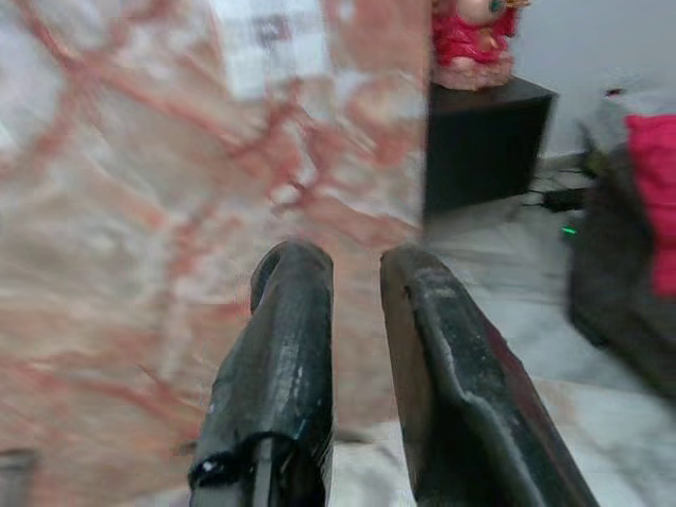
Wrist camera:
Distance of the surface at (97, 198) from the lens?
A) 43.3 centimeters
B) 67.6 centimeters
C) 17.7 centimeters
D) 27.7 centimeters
A) 43.3 centimeters
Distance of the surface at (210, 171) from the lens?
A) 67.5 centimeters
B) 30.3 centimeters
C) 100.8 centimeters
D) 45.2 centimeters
D) 45.2 centimeters
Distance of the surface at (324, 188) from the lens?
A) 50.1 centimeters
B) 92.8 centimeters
A) 50.1 centimeters
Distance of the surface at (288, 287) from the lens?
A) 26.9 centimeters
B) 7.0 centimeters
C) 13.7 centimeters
B) 7.0 centimeters
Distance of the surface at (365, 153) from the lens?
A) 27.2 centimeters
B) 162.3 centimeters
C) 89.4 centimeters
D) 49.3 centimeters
D) 49.3 centimeters
